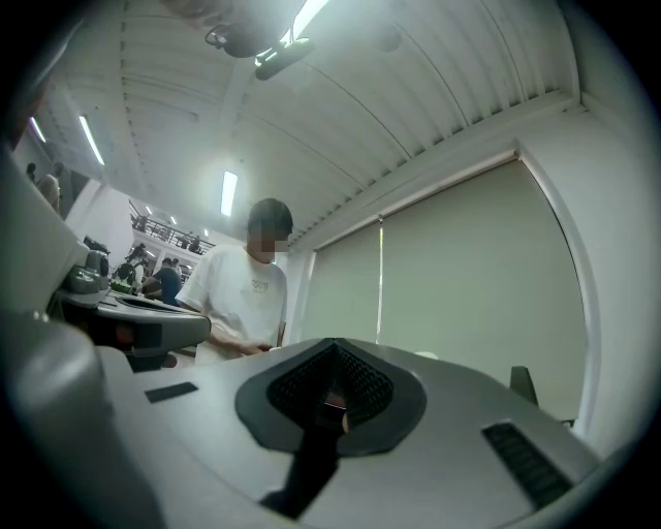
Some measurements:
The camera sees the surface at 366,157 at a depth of 60.9 inches.
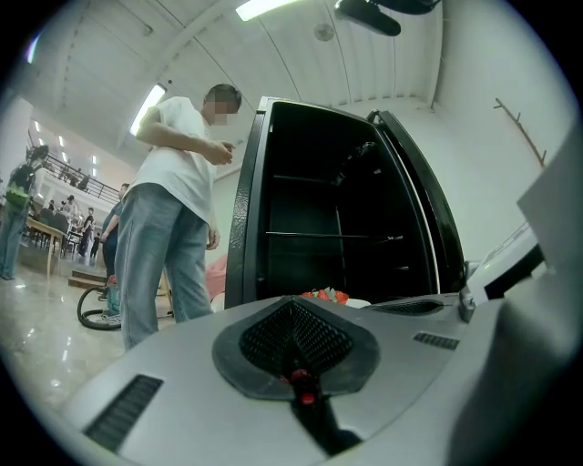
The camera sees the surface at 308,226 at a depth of 20.1 inches.
